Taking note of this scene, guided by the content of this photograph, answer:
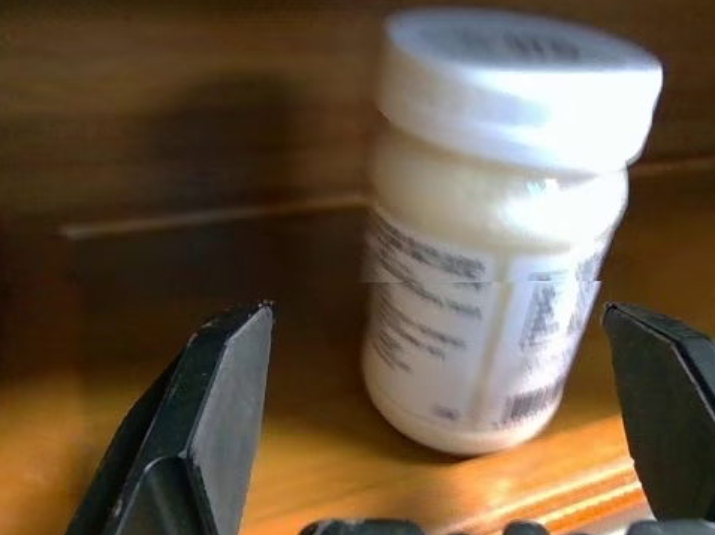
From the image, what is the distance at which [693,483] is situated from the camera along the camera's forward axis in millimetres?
76

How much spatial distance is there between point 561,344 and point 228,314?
83 mm

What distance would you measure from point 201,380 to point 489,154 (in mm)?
68

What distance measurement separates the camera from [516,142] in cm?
11.2

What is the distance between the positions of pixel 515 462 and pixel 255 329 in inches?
3.58

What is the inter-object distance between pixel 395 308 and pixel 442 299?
0.015 meters

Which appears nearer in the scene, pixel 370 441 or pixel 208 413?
pixel 208 413

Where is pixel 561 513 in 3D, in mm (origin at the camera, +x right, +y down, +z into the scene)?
(51, 61, 141)

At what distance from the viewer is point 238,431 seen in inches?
3.47

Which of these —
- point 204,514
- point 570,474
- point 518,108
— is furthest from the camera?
point 570,474

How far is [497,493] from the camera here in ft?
0.478

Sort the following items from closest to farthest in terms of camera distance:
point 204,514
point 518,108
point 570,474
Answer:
1. point 204,514
2. point 518,108
3. point 570,474

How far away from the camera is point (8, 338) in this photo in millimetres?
196

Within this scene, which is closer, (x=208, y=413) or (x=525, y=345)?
(x=208, y=413)

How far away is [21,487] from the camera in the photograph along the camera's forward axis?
0.147 metres

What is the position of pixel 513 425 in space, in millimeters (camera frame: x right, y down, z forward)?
(41, 42, 152)

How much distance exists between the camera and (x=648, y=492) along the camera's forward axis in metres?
0.090

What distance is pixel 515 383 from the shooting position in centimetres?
14.2

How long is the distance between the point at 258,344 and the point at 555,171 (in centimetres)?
6.6

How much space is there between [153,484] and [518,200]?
8.3cm

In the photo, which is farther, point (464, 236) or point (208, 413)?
point (464, 236)

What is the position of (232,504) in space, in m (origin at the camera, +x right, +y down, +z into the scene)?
(-0.017, 0.033, 0.082)

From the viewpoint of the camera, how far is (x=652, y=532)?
60 millimetres
